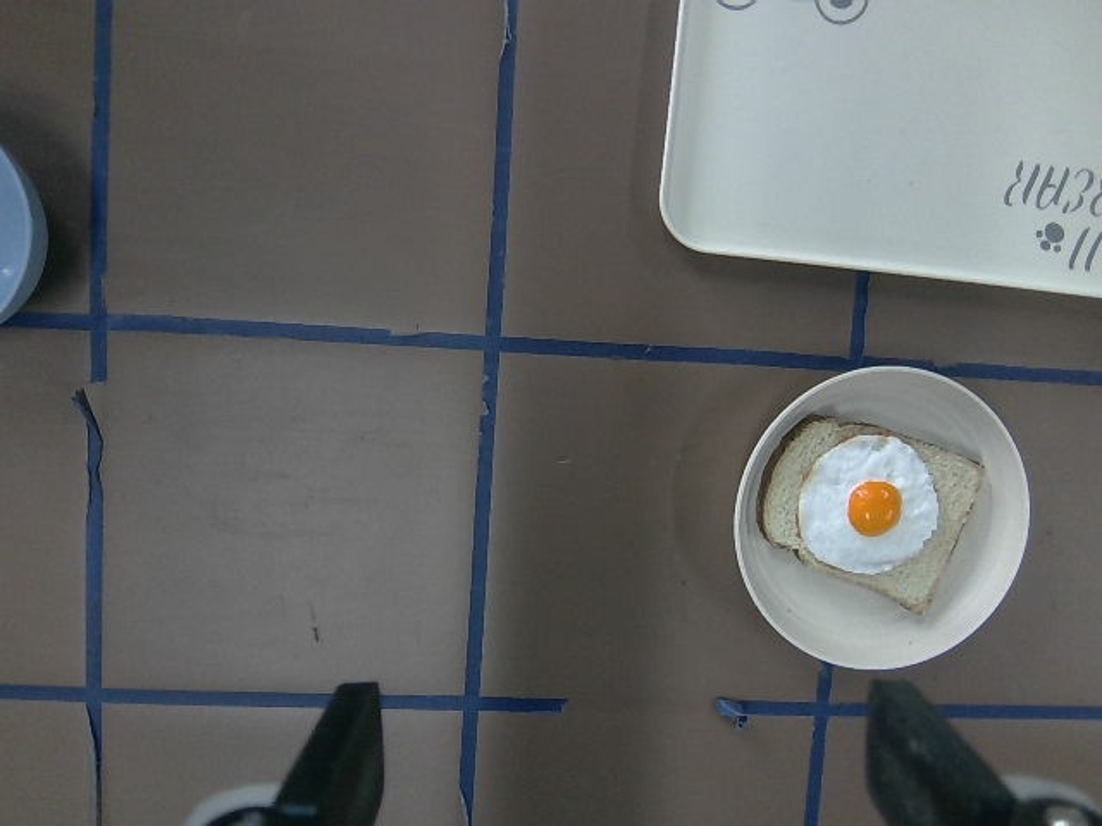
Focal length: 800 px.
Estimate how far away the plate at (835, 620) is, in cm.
53.2
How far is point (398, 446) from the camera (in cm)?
51.1
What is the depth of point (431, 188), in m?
0.498
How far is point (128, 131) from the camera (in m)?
0.480
